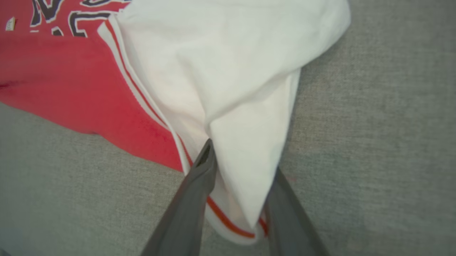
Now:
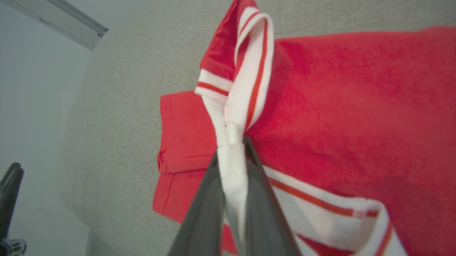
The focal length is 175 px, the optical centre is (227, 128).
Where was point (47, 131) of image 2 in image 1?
out of view
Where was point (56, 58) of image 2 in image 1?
out of view
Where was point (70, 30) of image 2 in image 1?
out of view
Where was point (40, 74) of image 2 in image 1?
out of view
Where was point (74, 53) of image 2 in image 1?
out of view
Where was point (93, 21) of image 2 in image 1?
out of view
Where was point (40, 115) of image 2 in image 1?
out of view
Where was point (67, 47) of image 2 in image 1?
out of view
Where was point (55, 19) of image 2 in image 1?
out of view
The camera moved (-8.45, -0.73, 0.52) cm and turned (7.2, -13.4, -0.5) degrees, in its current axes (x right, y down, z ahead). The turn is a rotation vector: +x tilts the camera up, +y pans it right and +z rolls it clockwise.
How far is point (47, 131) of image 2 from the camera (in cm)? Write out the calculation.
Match in image 1: out of view, so can't triangulate
Depth ≈ 61.2 cm
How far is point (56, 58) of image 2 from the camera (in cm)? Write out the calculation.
Match in image 1: out of view, so can't triangulate
Depth ≈ 69.0 cm
